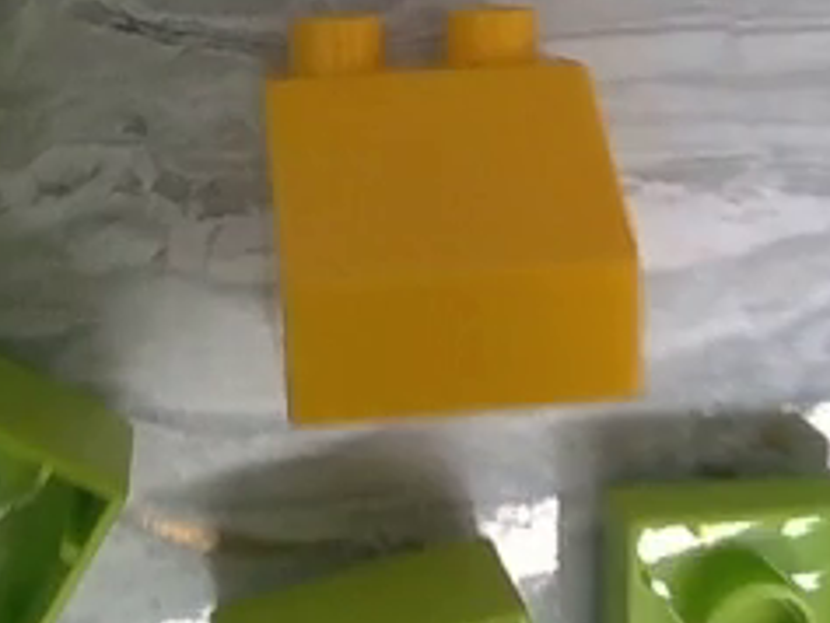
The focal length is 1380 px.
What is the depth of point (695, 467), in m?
0.157
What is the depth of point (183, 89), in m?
0.145
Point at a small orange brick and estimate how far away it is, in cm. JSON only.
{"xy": [453, 239], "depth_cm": 12.0}
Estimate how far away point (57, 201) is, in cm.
14.5
